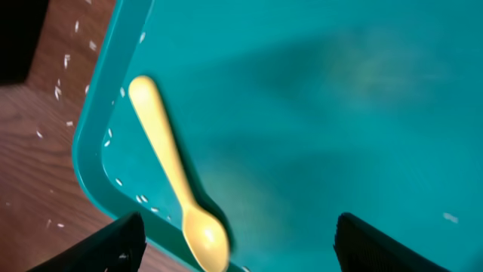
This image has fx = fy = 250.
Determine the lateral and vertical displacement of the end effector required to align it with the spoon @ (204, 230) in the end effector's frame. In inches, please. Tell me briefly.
Go 1.1 inches left and 2.9 inches down.
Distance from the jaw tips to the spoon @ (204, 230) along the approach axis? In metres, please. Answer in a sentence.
Only counting the approach direction, the spoon @ (204, 230) is forward of the fingertip plane by 0.069 metres.
